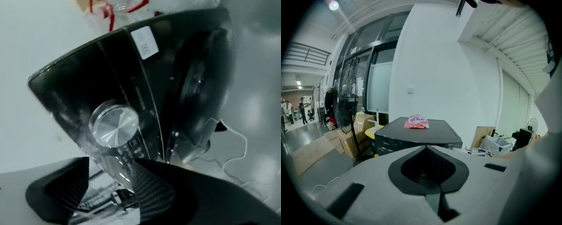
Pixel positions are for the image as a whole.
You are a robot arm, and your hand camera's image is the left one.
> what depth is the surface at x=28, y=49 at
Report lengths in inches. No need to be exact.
Roughly 15 inches from the viewpoint.
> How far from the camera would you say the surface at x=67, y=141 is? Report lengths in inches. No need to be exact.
Maybe 33 inches.
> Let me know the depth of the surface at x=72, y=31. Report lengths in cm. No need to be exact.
It's 54 centimetres away.
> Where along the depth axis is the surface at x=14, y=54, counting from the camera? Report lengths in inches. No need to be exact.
I'd say 13 inches.
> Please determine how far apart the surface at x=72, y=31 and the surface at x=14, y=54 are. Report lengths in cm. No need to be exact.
Around 45 centimetres, point to point.
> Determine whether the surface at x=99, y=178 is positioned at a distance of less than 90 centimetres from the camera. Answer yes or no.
no
